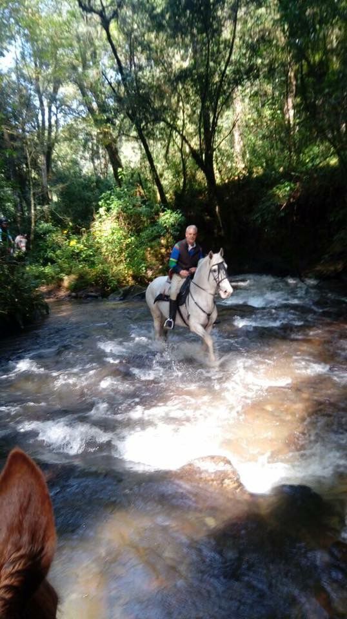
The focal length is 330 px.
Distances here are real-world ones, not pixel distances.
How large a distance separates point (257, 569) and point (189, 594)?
52 centimetres

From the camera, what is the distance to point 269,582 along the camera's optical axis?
226 cm

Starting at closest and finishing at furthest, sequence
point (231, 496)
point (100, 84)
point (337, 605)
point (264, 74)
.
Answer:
point (337, 605) < point (231, 496) < point (264, 74) < point (100, 84)

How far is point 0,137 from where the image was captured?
1664 cm

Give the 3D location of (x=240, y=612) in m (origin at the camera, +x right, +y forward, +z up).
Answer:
(0.43, 2.11, -1.96)

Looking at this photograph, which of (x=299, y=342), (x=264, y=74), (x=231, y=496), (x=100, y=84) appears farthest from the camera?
(x=100, y=84)

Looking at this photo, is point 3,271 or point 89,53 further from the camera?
point 89,53

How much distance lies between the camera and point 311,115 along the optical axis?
991 cm

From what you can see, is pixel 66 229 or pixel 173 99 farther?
pixel 66 229

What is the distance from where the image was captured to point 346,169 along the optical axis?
1071cm

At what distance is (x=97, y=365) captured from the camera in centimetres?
669

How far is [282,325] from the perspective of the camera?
8.23 metres

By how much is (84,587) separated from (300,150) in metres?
13.4

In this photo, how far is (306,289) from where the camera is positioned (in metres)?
11.2

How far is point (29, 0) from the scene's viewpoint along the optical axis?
16.7 m

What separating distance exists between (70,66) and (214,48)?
8629mm

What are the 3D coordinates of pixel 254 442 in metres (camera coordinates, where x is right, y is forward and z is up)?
(0.93, 3.76, -1.54)

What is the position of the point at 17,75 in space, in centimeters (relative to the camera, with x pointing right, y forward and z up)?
(-834, 1747, 1256)

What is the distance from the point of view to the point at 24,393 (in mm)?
5633

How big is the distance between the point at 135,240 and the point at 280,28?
369 inches

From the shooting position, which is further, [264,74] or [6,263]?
[264,74]

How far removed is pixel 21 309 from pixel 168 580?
29.4 feet

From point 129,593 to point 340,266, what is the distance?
36.9 feet
